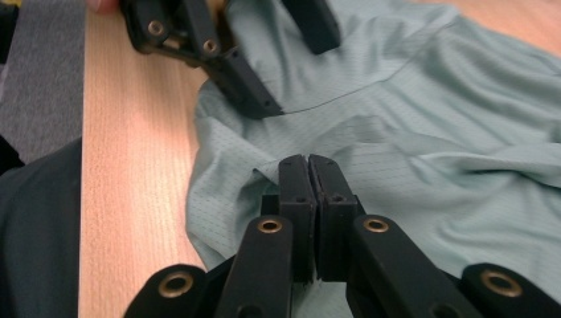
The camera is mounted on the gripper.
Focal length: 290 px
### Tell which is farther away: the shirt at 425,111 or the surface at 33,171. Format: JSON
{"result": "surface at 33,171"}

### In the actual world, the surface at 123,224 is how far from the shirt at 425,111? In inches, please. Format: JSON
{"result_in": 7.0}

### What's the range from the camera to the surface at 342,304? In inches, please. Format: JSON
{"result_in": 4.1}

